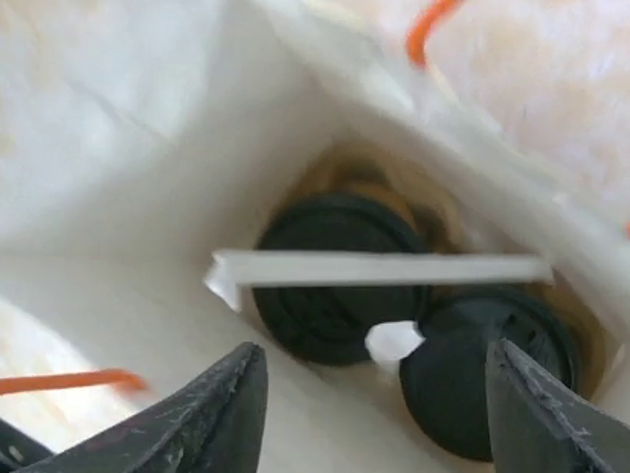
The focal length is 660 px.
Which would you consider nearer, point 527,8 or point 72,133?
point 527,8

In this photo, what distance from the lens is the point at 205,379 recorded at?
0.12 m

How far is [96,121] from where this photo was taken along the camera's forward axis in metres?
0.49

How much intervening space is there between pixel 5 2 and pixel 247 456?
1.595 feet

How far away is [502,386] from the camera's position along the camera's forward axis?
0.406 ft

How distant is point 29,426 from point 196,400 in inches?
17.24

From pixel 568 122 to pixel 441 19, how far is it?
0.11m

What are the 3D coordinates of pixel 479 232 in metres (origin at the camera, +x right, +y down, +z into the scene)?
(0.107, -0.002, 0.417)

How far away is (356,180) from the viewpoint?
442 mm

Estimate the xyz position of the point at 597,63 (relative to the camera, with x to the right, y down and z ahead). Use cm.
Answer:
(18.3, -11.3, 41.3)

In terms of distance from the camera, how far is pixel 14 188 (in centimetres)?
50.2

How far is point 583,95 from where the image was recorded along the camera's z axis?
41.4cm

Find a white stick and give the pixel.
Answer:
(380, 266)

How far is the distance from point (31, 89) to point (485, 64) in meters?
0.32

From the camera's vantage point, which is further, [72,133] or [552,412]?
[72,133]

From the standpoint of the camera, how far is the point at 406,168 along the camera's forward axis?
0.43m

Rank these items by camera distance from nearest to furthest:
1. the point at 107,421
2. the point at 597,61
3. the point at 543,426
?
the point at 543,426 → the point at 597,61 → the point at 107,421

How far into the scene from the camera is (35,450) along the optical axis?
488 mm
